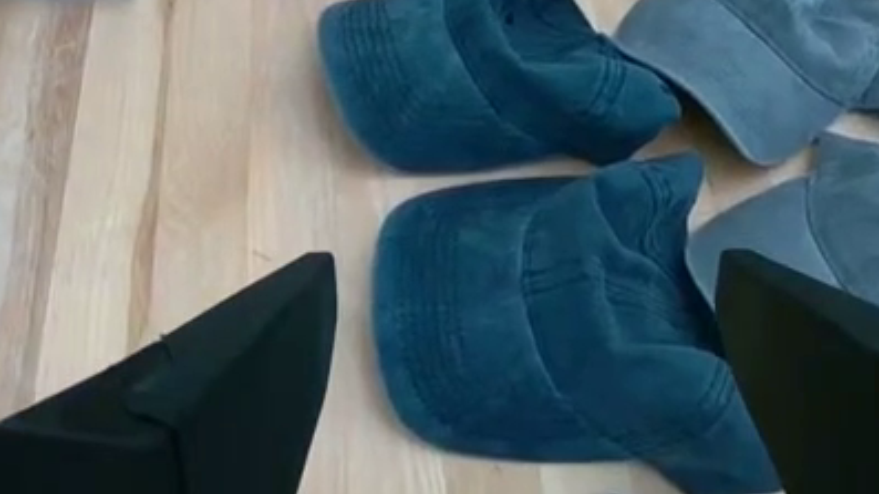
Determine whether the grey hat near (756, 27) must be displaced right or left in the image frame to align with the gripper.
left
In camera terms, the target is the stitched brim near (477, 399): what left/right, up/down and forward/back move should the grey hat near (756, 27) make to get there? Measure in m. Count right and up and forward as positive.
(-0.185, -0.196, -0.128)
